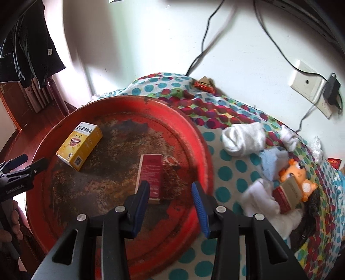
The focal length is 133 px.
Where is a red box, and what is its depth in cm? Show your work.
Position in the image: (151, 174)
Endpoints: (137, 177), (162, 179)
Apparent size = √((162 − 137)² + (179 − 177)²) = 25 px
Real size ≈ 3.1 cm
Distance = focal length × real size ÷ apparent size = 133 × 3.1 ÷ 25 = 16.5 cm
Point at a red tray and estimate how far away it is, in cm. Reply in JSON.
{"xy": [200, 137], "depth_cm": 18.7}
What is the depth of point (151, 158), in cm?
17.5
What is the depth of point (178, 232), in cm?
14.0
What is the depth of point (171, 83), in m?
0.324
